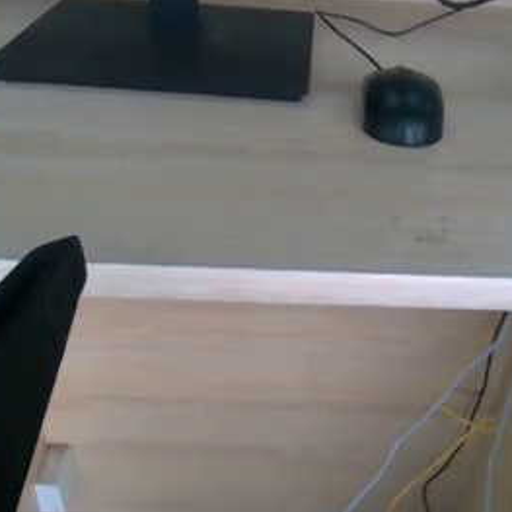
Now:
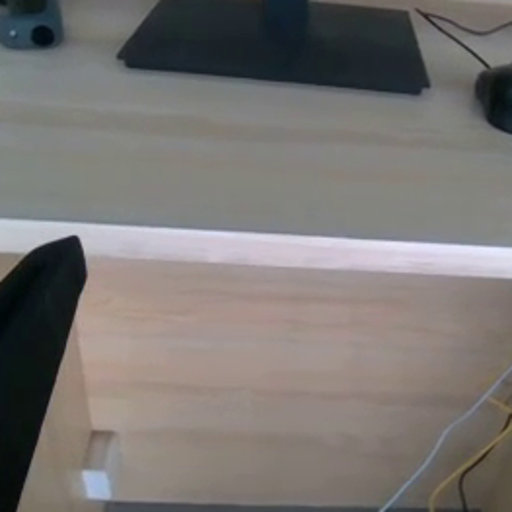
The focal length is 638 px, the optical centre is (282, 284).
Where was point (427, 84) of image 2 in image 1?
[307, 91]
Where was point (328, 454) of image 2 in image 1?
[286, 464]
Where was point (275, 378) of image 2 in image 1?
[226, 388]
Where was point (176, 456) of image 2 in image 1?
[132, 468]
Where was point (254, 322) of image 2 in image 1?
[199, 332]
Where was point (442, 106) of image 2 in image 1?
[321, 114]
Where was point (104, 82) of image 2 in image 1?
out of view
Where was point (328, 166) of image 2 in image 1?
[164, 186]
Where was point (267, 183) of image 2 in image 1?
[85, 208]
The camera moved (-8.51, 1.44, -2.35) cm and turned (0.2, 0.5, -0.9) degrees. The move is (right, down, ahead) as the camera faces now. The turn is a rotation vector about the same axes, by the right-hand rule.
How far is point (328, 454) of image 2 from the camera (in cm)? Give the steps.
Match in image 1: (286, 464)
Lens distortion: small
Without the rotation = (286, 464) rotated by (-0.2, -0.5, 0.9) degrees = (278, 466)
Parallax in x = 278 - 328 = -50 px
Pixels from centre = 278 - 282 = -4 px
Depth = (focal length * move right - pixels from centre * move ahead) / parallax = (638 * (-8.51) - (-4) * (-2.35)) / (-50) = (-5429.38 - 9.4) / (-50) = -5438.78 / (-50) = 108.8 cm
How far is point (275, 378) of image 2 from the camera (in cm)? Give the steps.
Match in image 1: (226, 388)
Lens distortion: small
Without the rotation = (226, 388) rotated by (-0.2, -0.5, 0.9) degrees = (219, 389)
Parallax in x = 219 - 275 = -56 px
Pixels from centre = 219 - 282 = -63 px
Depth = (focal length * move right - pixels from centre * move ahead) / parallax = (638 * (-8.51) - (-63) * (-2.35)) / (-56) = (-5429.38 - 148.05) / (-56) = -5577.43 / (-56) = 99.6 cm
